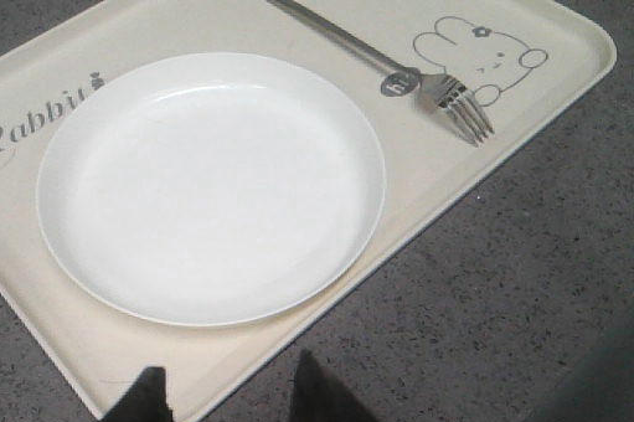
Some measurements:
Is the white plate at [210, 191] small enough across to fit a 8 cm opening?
No
